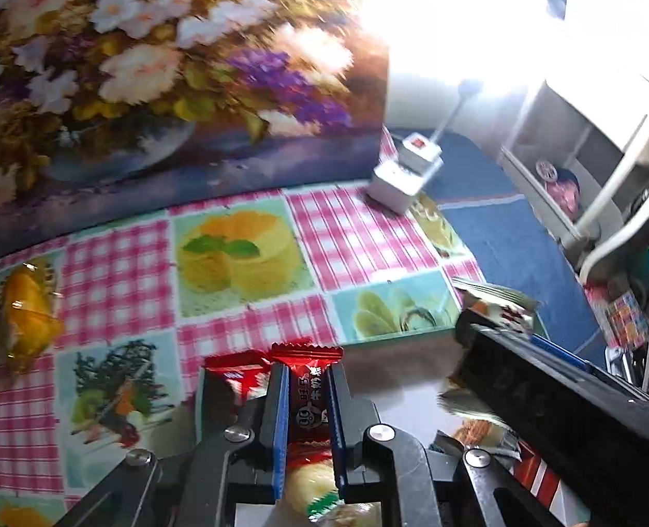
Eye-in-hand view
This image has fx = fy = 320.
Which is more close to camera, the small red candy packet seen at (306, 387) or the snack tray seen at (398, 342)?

the small red candy packet

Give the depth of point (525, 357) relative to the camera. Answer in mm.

69 mm

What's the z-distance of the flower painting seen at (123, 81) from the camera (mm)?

205 mm

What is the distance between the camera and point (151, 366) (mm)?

205 mm

